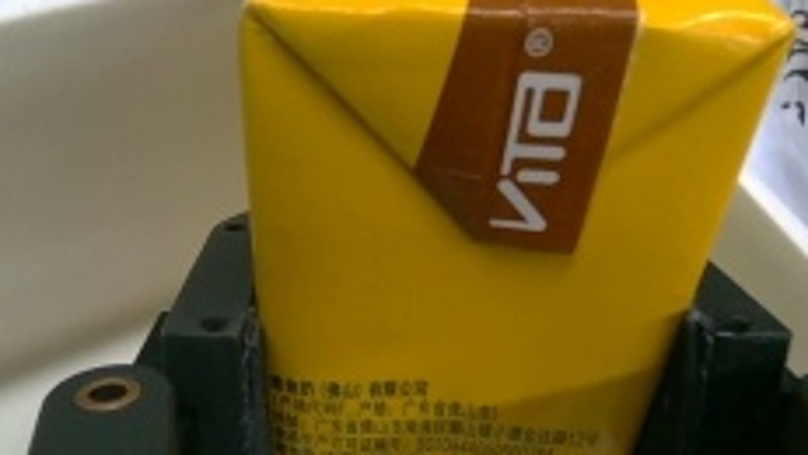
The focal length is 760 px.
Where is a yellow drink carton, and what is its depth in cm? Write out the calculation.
Location: (477, 239)
Endpoints: (253, 260), (708, 260)
Span in pixels = 708 - 253 = 455 px
Real span: about 4.4 cm
Distance = focal length * real span / span in pixels = 760 * 4.4 / 455 = 7.3 cm
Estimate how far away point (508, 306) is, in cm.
7.5
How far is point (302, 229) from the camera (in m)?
0.071
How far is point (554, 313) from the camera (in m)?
0.075
